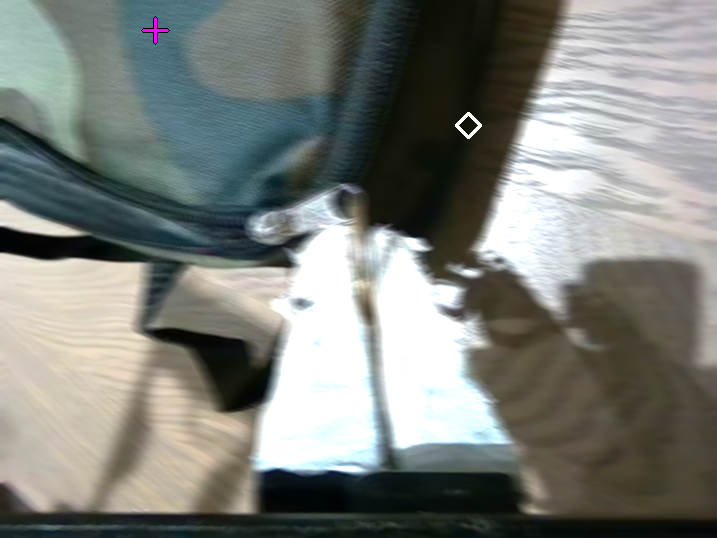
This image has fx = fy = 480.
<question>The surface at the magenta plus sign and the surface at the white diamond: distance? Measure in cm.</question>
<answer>~18.7 centimeters.</answer>
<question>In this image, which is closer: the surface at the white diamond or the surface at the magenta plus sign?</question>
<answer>The surface at the magenta plus sign.</answer>
